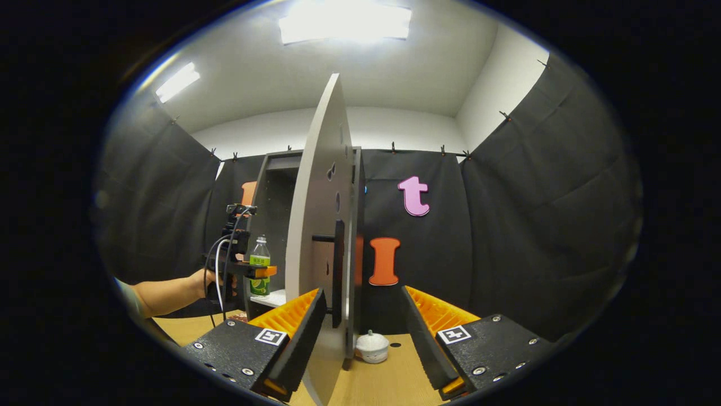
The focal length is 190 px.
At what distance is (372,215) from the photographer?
1.190 m

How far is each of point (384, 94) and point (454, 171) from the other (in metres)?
1.517

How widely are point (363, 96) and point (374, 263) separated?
7.123ft

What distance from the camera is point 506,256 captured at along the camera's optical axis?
702mm

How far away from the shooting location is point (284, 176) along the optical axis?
2.683 feet

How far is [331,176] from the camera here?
0.328m

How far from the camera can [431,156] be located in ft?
4.213

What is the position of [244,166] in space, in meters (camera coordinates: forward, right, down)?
(1.298, -1.011, -0.396)

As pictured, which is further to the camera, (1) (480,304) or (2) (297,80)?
(2) (297,80)

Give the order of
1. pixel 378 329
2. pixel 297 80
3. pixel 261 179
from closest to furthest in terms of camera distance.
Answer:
pixel 261 179 < pixel 378 329 < pixel 297 80

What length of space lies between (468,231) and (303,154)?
1156 millimetres

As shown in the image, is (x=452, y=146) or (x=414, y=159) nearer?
(x=414, y=159)

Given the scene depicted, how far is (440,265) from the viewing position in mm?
1014

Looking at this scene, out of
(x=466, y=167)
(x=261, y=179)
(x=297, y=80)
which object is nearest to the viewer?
(x=261, y=179)

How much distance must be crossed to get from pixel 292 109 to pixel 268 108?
396 mm

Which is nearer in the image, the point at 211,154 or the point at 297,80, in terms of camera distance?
the point at 211,154

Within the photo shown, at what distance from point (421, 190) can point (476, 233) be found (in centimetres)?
50.8

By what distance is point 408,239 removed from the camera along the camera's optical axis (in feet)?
3.647

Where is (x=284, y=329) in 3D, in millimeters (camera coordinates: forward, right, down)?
(79, -47, 85)

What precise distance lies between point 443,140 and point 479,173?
3.463 ft

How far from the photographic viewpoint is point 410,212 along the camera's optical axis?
115.6 centimetres

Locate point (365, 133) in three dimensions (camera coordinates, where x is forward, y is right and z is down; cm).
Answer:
(191.9, 4.3, -95.4)

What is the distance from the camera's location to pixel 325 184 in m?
0.287
